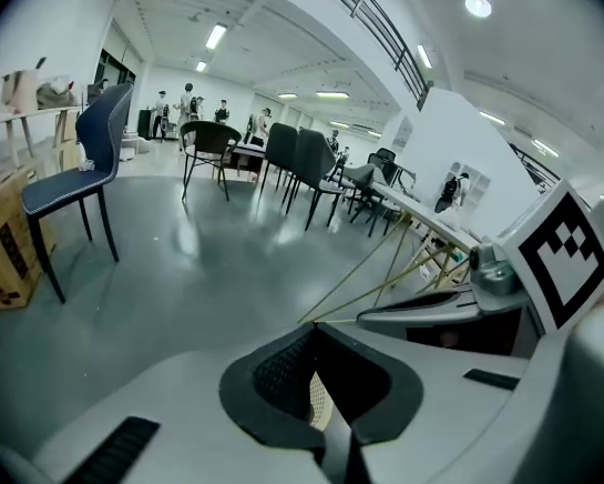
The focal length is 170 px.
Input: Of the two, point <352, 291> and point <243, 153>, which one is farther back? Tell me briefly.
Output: It would be point <243, 153>.
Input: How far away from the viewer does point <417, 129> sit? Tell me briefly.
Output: Roughly 11.6 feet.
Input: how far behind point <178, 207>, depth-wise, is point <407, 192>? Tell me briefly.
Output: Just about 6.2 feet.
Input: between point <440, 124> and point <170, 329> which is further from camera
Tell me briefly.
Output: Probably point <440, 124>.
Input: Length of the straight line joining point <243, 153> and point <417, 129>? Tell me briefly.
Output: That's roughly 15.2 feet.
